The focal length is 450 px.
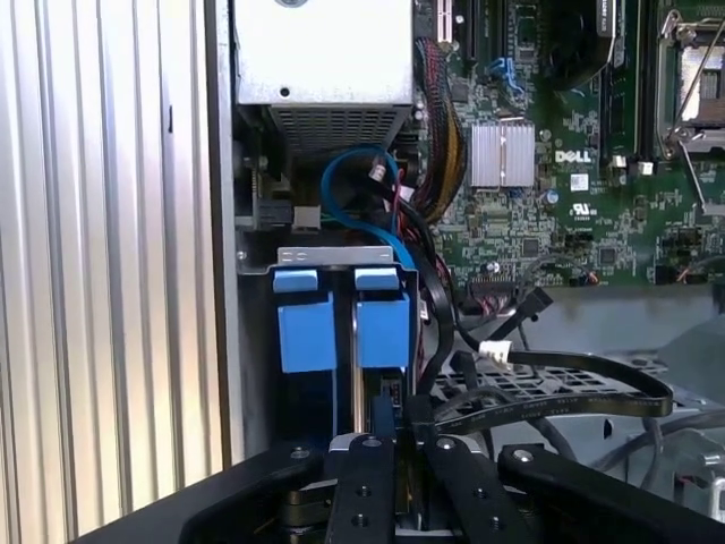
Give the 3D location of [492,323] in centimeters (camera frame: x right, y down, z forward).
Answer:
(9.1, 3.3, 31.6)

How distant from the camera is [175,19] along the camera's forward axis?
1.004 feet

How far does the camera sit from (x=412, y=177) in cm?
27.9

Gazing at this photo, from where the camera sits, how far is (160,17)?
0.30 m

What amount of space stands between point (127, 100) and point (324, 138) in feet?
0.62

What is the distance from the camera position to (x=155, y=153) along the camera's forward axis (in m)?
0.31

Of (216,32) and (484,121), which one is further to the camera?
(484,121)

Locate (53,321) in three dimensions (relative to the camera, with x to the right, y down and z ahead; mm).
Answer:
(-219, 31, 313)

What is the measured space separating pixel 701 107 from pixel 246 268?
336 mm

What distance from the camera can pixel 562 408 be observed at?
7.47 inches

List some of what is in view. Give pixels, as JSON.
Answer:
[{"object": "flat black disk wire", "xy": [566, 406]}]

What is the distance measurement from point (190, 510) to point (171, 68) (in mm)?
309

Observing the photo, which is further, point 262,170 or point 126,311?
point 126,311

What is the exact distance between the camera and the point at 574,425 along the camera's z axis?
0.802 feet

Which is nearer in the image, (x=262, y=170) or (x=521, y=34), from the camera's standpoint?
(x=262, y=170)

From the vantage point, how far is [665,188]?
31.8cm

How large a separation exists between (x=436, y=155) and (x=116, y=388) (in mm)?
273

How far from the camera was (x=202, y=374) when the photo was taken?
0.32m
